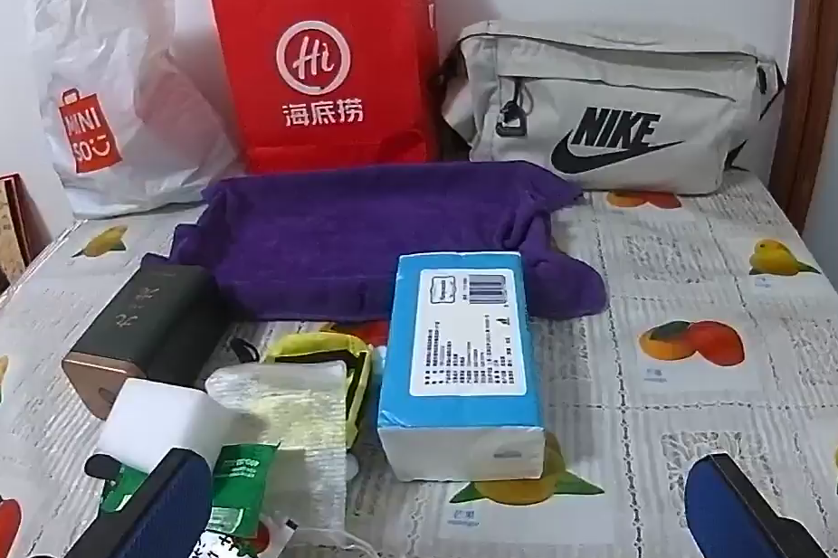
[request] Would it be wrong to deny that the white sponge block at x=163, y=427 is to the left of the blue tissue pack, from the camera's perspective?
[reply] yes
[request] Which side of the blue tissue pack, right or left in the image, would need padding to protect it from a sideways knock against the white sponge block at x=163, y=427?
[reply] left
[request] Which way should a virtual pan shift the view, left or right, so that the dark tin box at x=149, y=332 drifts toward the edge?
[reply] right
